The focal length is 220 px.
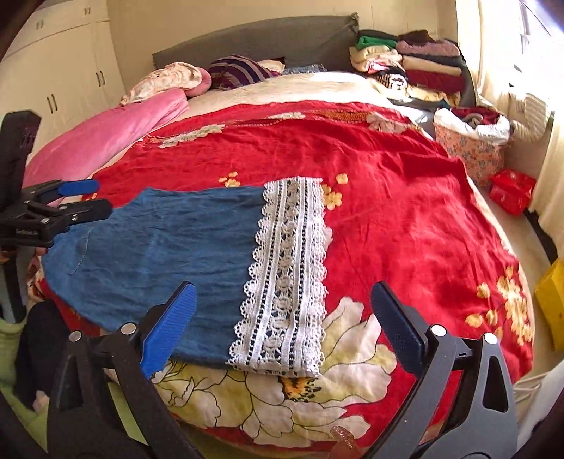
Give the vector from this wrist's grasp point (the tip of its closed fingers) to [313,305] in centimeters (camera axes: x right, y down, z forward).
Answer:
(2.4, 2.6, 3.1)

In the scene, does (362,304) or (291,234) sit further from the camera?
(291,234)

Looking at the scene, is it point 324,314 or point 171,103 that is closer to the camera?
point 324,314

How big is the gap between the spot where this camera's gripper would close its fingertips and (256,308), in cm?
5.7

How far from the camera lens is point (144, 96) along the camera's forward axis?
92.7 cm

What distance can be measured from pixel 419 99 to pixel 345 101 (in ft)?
3.267

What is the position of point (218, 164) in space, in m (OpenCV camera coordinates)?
(-0.115, -0.112, 0.377)

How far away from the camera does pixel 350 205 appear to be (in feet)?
0.827

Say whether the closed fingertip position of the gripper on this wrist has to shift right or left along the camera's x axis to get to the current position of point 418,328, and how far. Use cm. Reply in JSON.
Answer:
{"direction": "right", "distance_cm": 5.2}

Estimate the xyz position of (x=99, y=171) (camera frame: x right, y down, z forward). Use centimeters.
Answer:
(-52.8, -15.6, 45.1)

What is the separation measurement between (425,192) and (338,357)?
0.232m

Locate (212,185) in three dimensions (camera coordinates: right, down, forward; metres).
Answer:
(-0.110, -0.064, 0.331)

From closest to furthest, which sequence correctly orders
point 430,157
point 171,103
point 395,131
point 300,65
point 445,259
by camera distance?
point 445,259 < point 430,157 < point 395,131 < point 171,103 < point 300,65

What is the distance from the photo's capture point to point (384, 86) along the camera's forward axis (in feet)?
3.786

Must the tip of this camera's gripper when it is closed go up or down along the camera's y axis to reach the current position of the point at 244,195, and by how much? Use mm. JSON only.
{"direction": "up", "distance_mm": 73}

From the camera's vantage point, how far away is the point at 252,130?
0.472 meters

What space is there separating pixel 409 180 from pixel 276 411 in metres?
0.328

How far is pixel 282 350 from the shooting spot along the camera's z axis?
0.133m

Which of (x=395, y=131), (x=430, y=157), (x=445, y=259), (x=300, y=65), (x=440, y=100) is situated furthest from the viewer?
(x=300, y=65)

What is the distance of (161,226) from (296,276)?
0.189m

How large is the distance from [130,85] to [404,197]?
329.1 cm

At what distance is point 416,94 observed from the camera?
1.112 meters

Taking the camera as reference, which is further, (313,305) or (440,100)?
(440,100)

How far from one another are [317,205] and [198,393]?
22.0cm

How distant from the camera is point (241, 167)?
360 millimetres

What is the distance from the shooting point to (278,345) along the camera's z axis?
0.137 meters

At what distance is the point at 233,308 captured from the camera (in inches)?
6.88
